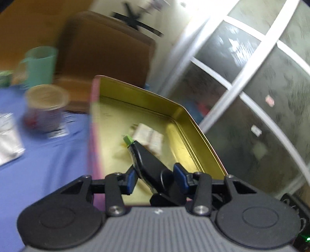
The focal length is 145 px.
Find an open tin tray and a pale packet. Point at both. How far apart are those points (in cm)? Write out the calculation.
Open tin tray: pixel (186, 114), depth ≈ 46.8 cm
Pale packet: pixel (149, 135), depth ≈ 29.5 cm
Difference across the image ≈ 12.9 cm
Depth difference = 46.8 - 29.5 = 17.3 cm
Total distance = √(difference across the image² + depth difference²) = √(12.9² + 17.3²) = 21.6 cm
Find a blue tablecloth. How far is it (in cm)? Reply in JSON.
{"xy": [48, 155], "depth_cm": 17.6}
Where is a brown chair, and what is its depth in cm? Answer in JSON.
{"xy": [108, 58], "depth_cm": 40.2}
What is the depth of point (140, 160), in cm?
11.7
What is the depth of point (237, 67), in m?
0.46
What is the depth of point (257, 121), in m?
0.42
